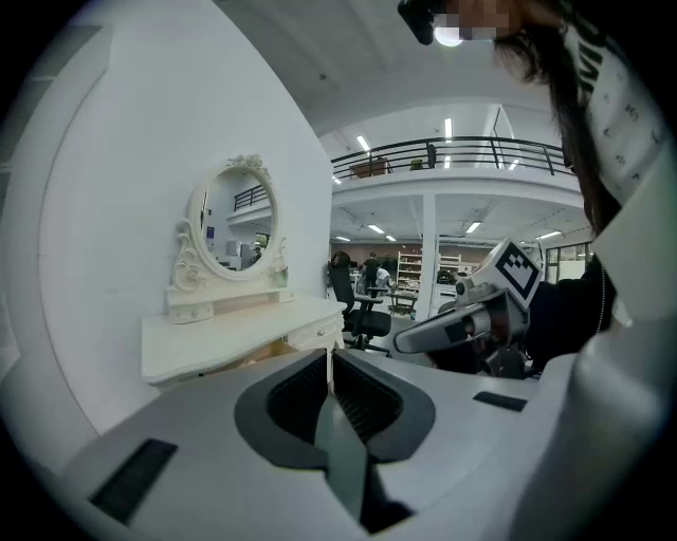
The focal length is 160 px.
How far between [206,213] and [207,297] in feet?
1.267

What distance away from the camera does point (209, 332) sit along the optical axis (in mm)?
454

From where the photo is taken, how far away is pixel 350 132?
12.605ft

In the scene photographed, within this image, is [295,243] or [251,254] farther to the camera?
[295,243]

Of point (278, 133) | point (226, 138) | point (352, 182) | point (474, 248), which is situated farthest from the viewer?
point (474, 248)

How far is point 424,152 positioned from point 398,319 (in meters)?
3.746

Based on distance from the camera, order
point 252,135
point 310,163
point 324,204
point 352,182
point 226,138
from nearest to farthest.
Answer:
1. point 226,138
2. point 252,135
3. point 310,163
4. point 324,204
5. point 352,182

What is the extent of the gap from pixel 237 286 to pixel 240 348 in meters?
0.435

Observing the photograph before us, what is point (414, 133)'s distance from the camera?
3437 mm

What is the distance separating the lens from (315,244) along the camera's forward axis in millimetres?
1333

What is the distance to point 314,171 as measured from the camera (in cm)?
122.5

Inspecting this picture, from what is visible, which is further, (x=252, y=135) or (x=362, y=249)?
(x=362, y=249)

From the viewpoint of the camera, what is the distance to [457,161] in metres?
2.612

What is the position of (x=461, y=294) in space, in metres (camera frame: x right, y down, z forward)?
(0.172, 0.034, 0.184)

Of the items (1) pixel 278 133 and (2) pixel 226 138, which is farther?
(1) pixel 278 133

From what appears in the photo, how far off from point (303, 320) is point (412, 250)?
5412 mm

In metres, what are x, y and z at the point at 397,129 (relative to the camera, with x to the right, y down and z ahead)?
(1.722, -3.961, 3.460)

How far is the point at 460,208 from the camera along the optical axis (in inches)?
114.48

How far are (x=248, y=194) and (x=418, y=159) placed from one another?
3.630m

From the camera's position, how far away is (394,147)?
116.84 inches

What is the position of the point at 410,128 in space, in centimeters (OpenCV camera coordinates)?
(207.2, -392.1, 330.0)

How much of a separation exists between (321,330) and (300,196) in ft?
3.078

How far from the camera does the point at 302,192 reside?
111.3 cm
